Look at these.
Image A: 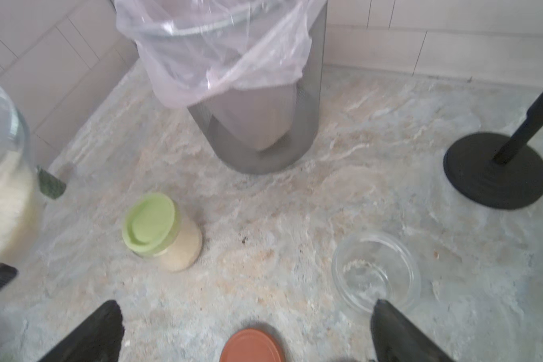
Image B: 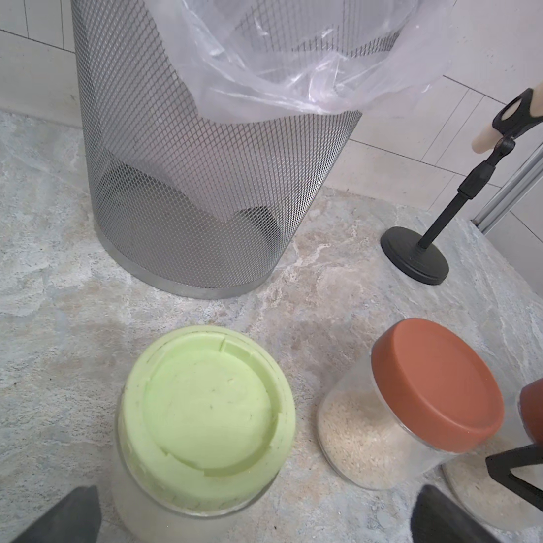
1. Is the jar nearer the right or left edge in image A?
left
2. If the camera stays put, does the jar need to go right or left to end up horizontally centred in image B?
left
